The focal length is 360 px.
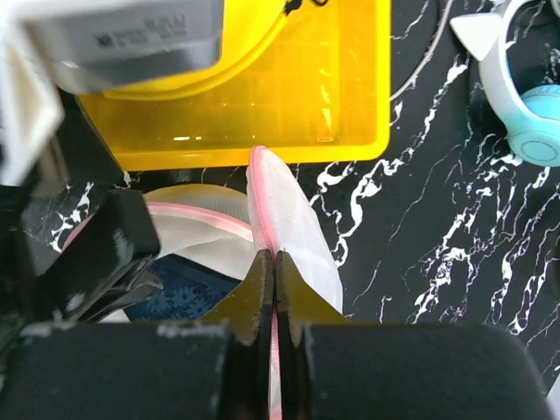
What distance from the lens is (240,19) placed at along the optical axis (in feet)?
0.828

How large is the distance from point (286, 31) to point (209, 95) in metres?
0.090

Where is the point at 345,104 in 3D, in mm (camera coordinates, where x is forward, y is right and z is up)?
(327, 59, 95)

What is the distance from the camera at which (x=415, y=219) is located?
38.2 centimetres

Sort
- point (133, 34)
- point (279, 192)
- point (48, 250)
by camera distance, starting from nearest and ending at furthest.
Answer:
1. point (133, 34)
2. point (279, 192)
3. point (48, 250)

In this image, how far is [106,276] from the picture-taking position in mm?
104

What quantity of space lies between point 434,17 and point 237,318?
39.4 centimetres

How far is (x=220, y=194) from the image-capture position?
0.913 ft

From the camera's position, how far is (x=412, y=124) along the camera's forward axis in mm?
369

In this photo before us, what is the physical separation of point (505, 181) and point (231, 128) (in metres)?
0.322

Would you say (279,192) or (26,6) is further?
(279,192)

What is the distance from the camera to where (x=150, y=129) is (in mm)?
290

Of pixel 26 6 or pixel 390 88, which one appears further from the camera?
pixel 390 88

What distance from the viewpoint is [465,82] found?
38.5 cm

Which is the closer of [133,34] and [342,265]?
[133,34]

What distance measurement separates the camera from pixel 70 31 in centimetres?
8.5

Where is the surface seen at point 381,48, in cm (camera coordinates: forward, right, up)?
(27.8, 7.8, 12.4)

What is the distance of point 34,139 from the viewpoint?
9.8cm

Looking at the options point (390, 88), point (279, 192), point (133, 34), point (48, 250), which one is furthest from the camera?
point (390, 88)

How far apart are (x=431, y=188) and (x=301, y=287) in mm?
324

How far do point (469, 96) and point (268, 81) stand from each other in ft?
0.742

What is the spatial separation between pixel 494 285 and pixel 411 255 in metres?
0.130

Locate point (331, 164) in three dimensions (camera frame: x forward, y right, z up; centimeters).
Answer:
(34.5, 4.9, 4.3)
